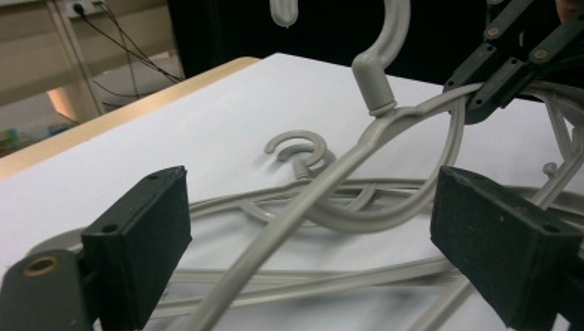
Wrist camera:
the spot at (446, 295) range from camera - 0.226 metres
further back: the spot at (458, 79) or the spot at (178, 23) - the spot at (178, 23)
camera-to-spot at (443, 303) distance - 0.222 metres
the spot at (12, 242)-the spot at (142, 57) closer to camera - the spot at (12, 242)
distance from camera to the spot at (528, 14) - 0.187 metres
